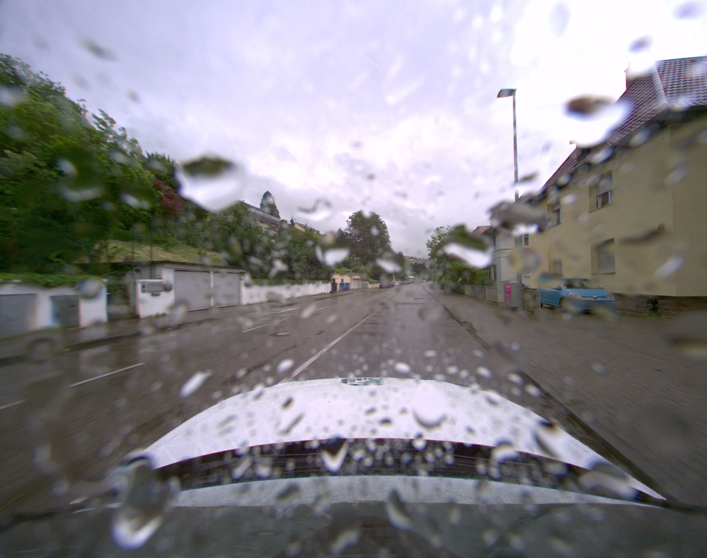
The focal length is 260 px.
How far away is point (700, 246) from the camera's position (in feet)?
28.8

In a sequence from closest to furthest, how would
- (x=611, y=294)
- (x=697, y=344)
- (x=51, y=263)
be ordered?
(x=697, y=344) → (x=51, y=263) → (x=611, y=294)

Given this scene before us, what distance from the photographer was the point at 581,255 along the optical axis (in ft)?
44.3

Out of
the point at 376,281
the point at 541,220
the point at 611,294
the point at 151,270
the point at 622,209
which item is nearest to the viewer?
the point at 611,294

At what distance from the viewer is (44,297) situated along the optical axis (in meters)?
8.26

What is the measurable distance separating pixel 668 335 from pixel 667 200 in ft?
18.8

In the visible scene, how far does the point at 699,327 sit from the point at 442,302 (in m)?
11.3

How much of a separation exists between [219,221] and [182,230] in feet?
35.6

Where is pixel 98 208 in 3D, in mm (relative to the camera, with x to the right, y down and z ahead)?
(-10785, -2808, 10969)

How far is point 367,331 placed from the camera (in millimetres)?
7777

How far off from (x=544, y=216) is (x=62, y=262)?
77.6ft

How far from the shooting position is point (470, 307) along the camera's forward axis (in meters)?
13.8

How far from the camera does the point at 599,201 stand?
41.7ft

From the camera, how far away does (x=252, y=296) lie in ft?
62.3

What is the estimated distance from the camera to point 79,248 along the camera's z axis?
9.54 meters

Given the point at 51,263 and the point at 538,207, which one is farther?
the point at 538,207

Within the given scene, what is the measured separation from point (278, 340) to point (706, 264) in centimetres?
1378

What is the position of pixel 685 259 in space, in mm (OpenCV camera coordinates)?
(10914, -596, 8831)

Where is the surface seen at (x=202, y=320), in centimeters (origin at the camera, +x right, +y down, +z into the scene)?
(-669, 181, 1138)

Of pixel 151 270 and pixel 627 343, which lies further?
pixel 151 270

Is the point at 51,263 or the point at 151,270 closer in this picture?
the point at 51,263

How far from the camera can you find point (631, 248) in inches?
416

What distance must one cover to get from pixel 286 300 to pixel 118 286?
11126 millimetres
